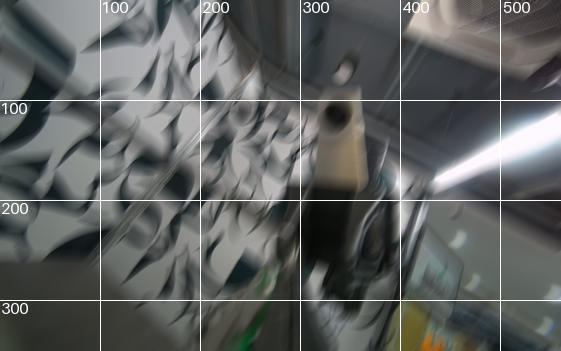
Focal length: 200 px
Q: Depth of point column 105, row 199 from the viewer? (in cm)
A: 70.0
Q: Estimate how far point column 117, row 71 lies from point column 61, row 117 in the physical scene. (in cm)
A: 17.5
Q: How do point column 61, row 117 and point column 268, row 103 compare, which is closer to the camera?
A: point column 61, row 117
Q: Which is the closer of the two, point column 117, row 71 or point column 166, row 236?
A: point column 117, row 71
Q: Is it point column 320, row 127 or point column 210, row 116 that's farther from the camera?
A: point column 210, row 116
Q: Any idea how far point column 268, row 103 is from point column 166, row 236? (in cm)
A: 75.0
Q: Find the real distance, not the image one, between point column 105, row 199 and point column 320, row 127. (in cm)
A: 87.6
